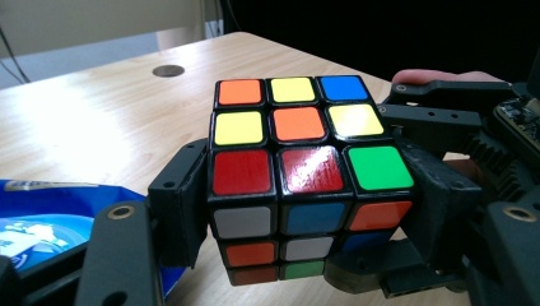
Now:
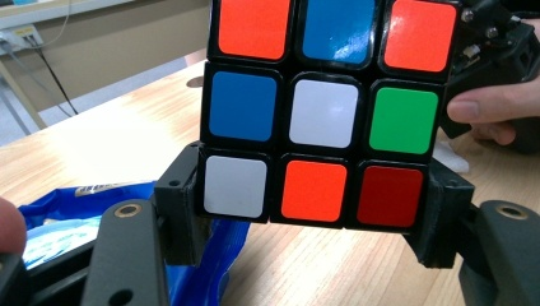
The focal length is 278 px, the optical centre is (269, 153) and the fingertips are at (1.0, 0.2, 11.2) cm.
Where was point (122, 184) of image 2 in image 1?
[64, 184]
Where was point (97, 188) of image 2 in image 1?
[33, 184]
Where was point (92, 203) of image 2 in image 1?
[25, 200]
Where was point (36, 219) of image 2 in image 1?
out of view
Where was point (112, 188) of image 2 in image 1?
[51, 187]
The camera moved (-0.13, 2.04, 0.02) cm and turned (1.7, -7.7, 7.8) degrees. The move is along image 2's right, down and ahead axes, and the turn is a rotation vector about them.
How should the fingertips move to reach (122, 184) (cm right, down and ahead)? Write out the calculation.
Same point in image 1: (64, 184)
Lens distortion: small
Without the rotation = (64, 184) rotated by (-1.7, 7.7, -7.8) degrees = (122, 213)
Disparity in y = 213 - 184 = 29 px
Pixels from centre = 213 - 153 = 60 px
Depth = (focal length * move down - pixels from centre * move ahead) / disparity = (278 * 2.04 - 60 * 0.02) / 29 = (567.12 - 1.2) / 29 = 565.92 / 29 = 19.5 cm
Right of the camera = (x - centre x) * depth / focal length = (122 - 269) * 19.5 / 278 = -10.3 cm
Down from the camera = (y - centre y) * depth / focal length = (184 - 153) * 19.5 / 278 = 2.2 cm
From the fingertips = (right, down, depth) - fingertips = (-10.3, 2.2, 19.5) - (1.0, 0.2, 11.2) = (-11.3, 2.0, 8.3) cm
Between the fingers? no
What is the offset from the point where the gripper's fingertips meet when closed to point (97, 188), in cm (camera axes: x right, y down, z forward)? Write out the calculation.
Same point in image 1: (33, 184)
Lens distortion: small
Without the rotation = (33, 184) rotated by (-1.7, 7.7, -7.8) degrees = (96, 216)
Disparity in y = 216 - 188 = 28 px
Pixels from centre = 216 - 153 = 63 px
Depth = (focal length * move down - pixels from centre * move ahead) / disparity = (278 * 2.04 - 63 * 0.02) / 28 = (567.12 - 1.26) / 28 = 565.86 / 28 = 20.2 cm
Right of the camera ≈ -12.7 cm
Down from the camera ≈ 2.6 cm
From the fingertips = (right, down, depth) - fingertips = (-12.7, 2.6, 20.2) - (1.0, 0.2, 11.2) = (-13.7, 2.4, 9.0) cm
Between the fingers? no
